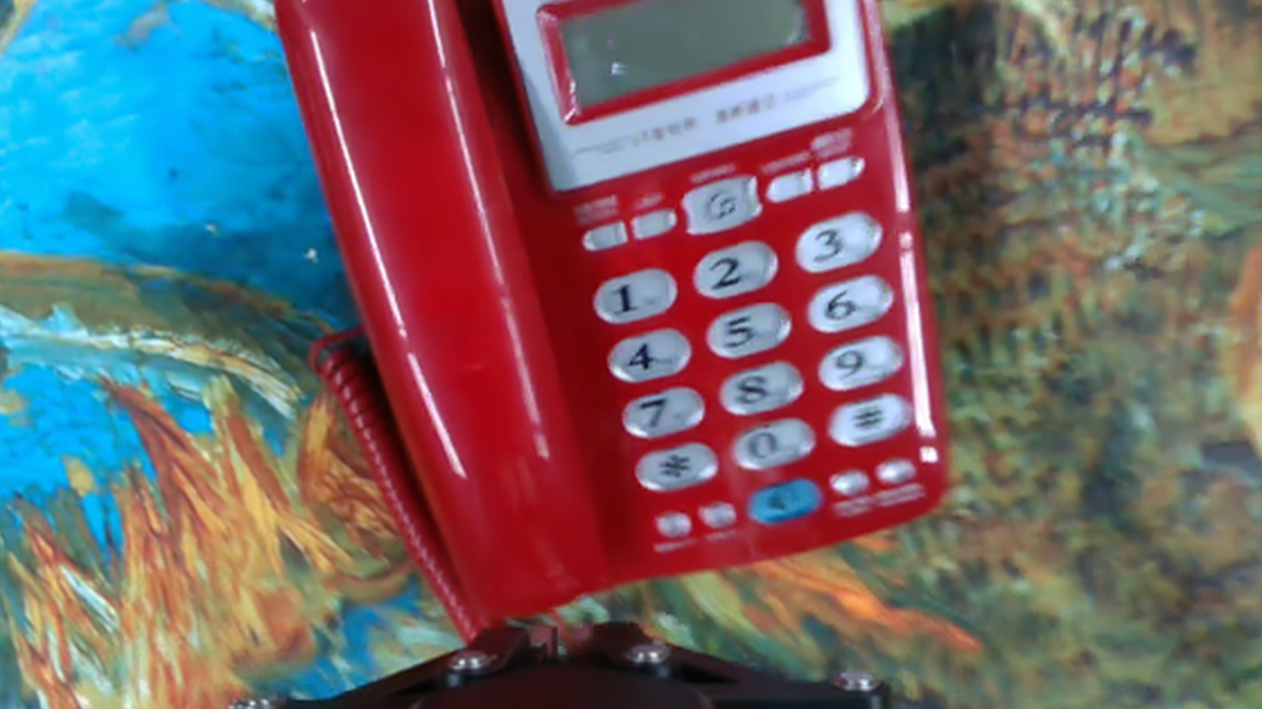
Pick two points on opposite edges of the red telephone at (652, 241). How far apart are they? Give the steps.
True size ≈ 16.1 cm
Opposite edges: (357, 303), (908, 188)
Size in pixels = √((908 - 357)² + (303 - 188)²) = 563 px
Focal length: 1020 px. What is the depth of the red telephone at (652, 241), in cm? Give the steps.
Depth = focal length × true size / size in pixels = 1020 × 16.1 / 563 = 29.2 cm
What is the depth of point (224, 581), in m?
0.358
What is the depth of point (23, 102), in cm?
34.6
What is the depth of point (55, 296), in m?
0.351
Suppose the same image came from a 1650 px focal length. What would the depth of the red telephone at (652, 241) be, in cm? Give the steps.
Depth = focal length × true size / size in pixels = 1650 × 16.1 / 563 = 47.2 cm
